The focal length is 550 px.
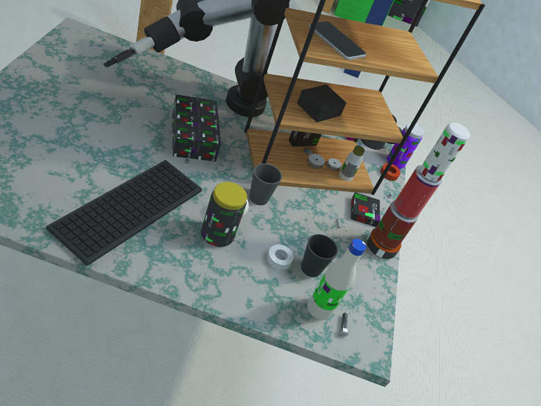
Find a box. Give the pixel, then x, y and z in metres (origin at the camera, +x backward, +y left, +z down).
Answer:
[321,102], at (-1.361, -0.128, -0.249)

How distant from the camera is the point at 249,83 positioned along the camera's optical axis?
1577 millimetres

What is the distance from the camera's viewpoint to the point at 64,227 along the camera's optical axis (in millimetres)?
1174

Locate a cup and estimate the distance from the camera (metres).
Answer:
[321, 249], 1.300 metres

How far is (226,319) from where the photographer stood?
1.148 meters

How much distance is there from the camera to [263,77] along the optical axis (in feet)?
4.818

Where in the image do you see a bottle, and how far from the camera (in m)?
(352,163), 1.511 m

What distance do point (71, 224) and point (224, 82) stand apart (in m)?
0.771

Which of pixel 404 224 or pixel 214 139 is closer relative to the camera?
pixel 404 224

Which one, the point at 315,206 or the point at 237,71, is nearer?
the point at 315,206

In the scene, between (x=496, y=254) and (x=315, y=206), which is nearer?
(x=315, y=206)

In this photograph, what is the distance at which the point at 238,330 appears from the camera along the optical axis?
3.812ft

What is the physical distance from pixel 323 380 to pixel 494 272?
3.656 feet

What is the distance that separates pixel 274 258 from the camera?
4.183ft

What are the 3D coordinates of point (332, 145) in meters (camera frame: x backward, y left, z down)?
(-1.655, -0.187, -0.175)

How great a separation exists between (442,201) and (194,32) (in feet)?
5.779

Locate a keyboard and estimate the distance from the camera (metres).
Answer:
[123, 212], 1.248 metres

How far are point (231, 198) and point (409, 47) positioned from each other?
0.607 metres

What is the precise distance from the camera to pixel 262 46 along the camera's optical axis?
1.514m

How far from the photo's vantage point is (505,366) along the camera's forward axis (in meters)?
2.191

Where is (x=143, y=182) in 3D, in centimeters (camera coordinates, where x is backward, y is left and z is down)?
(-132.9, 30.8, -5.0)
